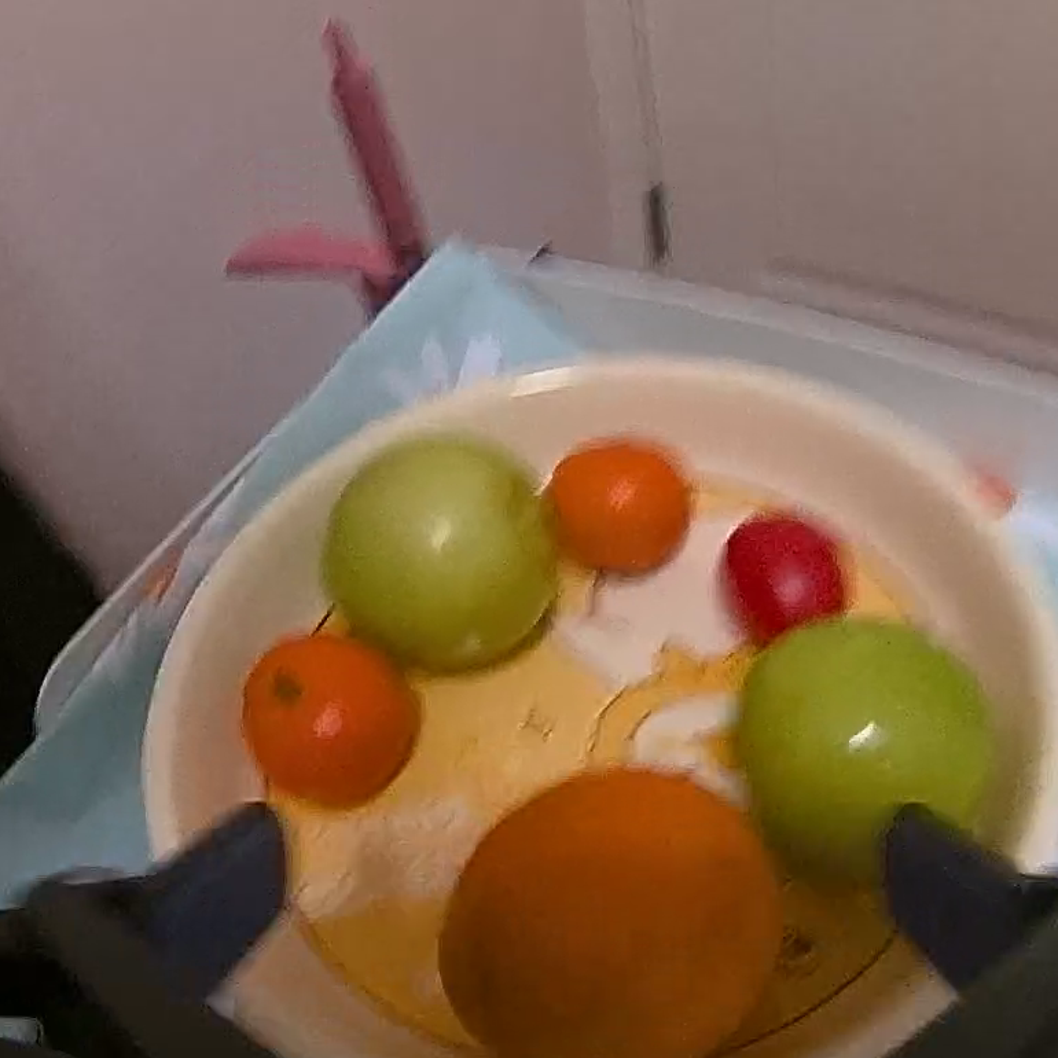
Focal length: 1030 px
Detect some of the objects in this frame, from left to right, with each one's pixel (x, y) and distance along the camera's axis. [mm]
1. orange fruit: [329, 720]; 211 mm
2. pink plastic object: [379, 268]; 482 mm
3. green apple: [439, 551]; 219 mm
4. orange fruit: [618, 506]; 245 mm
5. red radish: [782, 572]; 230 mm
6. green apple: [842, 724]; 175 mm

